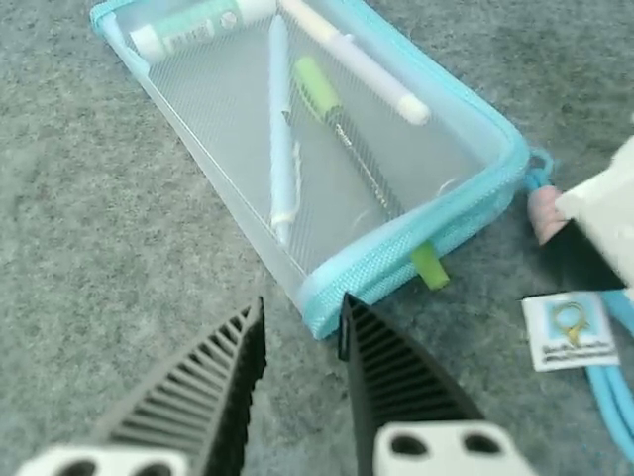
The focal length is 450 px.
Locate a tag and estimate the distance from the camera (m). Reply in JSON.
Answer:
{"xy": [567, 330], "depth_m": 0.167}

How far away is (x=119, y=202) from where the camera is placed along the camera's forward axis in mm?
198

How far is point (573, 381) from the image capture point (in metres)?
0.162

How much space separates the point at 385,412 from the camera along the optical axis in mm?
82

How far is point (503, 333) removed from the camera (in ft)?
0.555

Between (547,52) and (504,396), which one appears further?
(547,52)

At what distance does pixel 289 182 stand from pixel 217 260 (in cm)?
4.6

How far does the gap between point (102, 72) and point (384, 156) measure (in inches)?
5.76

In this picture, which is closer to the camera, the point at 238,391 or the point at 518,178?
the point at 238,391

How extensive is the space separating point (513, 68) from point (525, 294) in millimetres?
106

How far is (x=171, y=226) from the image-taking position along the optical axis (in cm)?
19.2

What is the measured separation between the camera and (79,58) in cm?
22.8

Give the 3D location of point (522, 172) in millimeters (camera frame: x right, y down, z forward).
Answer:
(79, -26, 172)

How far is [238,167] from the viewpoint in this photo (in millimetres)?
202

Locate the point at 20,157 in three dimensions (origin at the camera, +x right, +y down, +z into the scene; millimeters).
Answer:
(-138, -39, 209)

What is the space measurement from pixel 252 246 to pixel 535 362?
118 mm

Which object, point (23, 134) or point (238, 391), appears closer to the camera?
point (238, 391)

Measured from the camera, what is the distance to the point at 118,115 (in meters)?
0.214
